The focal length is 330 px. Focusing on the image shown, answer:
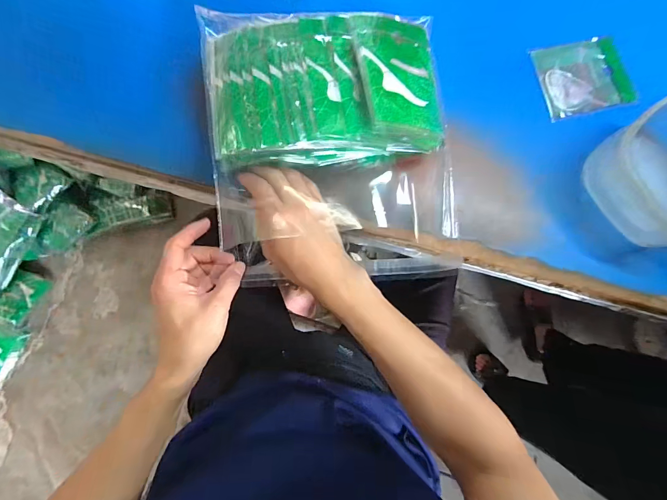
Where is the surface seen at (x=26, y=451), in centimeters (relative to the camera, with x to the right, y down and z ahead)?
(-90.9, 59.7, 100.0)

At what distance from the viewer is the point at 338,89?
0.334 m

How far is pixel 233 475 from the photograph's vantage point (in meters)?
0.390

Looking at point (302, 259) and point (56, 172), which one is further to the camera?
point (56, 172)

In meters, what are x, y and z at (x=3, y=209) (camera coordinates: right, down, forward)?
(-0.928, -0.115, 0.936)

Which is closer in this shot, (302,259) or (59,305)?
(302,259)

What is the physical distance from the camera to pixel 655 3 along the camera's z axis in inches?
20.28

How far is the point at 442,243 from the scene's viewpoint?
40.8cm

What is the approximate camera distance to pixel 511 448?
0.309 metres

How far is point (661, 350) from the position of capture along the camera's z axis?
108.2 cm

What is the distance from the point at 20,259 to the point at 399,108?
1162mm

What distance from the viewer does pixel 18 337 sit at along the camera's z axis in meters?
0.982

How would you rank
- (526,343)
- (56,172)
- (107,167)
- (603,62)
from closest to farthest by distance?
(107,167) < (603,62) < (56,172) < (526,343)

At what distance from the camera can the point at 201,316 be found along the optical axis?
328 mm

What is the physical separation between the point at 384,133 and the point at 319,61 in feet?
0.317

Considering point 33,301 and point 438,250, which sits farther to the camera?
point 33,301

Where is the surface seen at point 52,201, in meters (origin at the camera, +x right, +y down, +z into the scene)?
(-0.824, -0.142, 0.974)

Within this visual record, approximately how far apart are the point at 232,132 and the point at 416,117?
193mm

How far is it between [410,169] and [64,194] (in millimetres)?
1059

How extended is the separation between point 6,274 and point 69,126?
0.847 m

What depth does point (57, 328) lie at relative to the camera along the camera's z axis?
103.7 cm

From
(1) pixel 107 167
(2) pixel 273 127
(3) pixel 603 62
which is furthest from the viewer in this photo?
(3) pixel 603 62

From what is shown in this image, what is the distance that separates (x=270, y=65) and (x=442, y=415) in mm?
386
